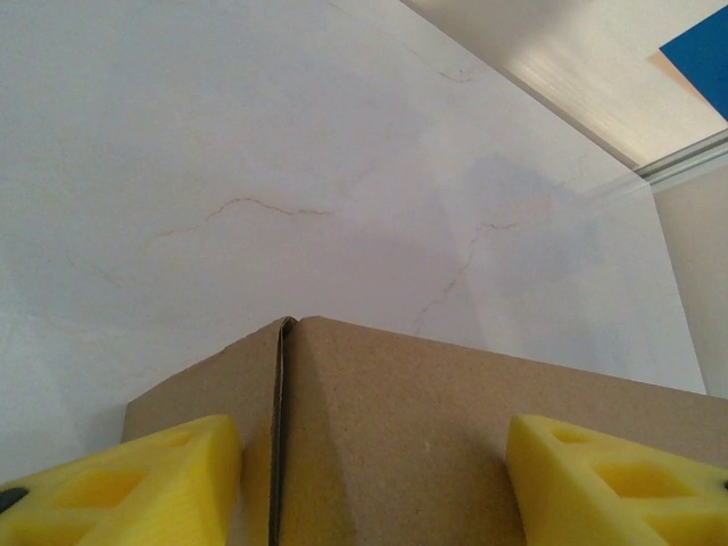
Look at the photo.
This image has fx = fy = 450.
Q: Q: distance between the spot at pixel (524, 278) and the spot at pixel (345, 361), in centimetres? Leave out the unit.
A: 39
Q: Need the camera-distance difference: the spot at pixel (164, 256) minus the spot at pixel (345, 361). Answer in centimetres. Leave out the unit.
A: 15
Q: Distance of the spot at pixel (307, 178) from the lens, in centimetres? Leave out the unit.
A: 32
Q: Let me know the depth of the spot at pixel (269, 51). Answer in centimetres. Leave out the unit.
A: 33
